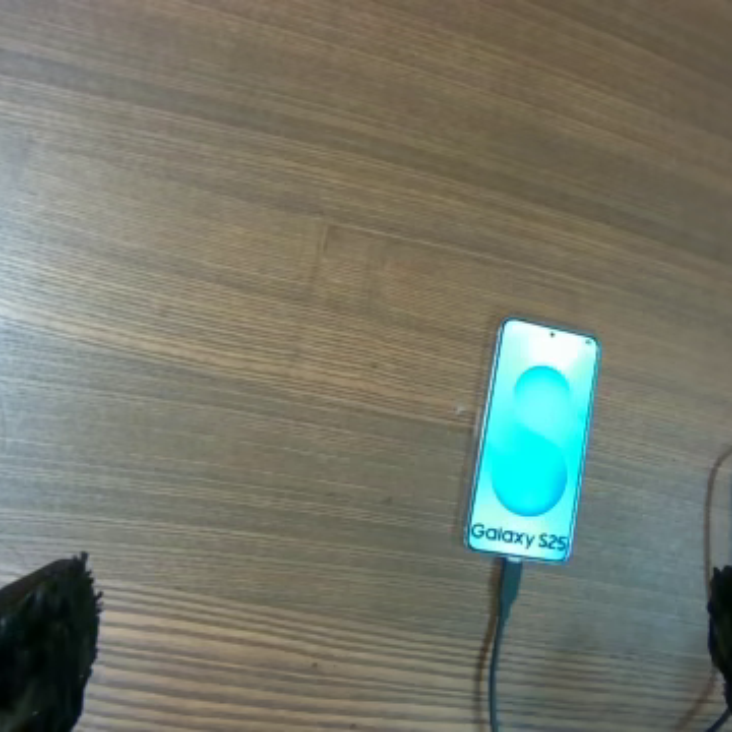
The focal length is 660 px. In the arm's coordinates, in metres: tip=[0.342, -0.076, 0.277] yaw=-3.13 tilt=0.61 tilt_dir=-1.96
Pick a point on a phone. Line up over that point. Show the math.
Phone: at (533, 425)
Spot straight below the gripper: (274, 475)
Gap right in the picture ≈ 0.158 m
Gap up in the picture ≈ 0.030 m
Picture right, in the arm's axes = (cos(yaw), sin(yaw)) = (cos(-3.13), sin(-3.13)) = (-1.000, -0.012)
Picture up, in the arm's axes = (-sin(yaw), cos(yaw)) = (0.012, -1.000)
Move = gap right * picture right + gap up * picture up = 0.158 * (-1.000, -0.012) + 0.030 * (0.012, -1.000) = (-0.158, -0.032) m
New position = tip + move = (0.342, -0.076) + (-0.158, -0.032) = (0.184, -0.108) m
Distance to move = sqrt((-0.158)^2 + (-0.032)^2) = 0.161 m
Lined up before the move (within 0.02 m)? 0.161 >= 0.02, so no
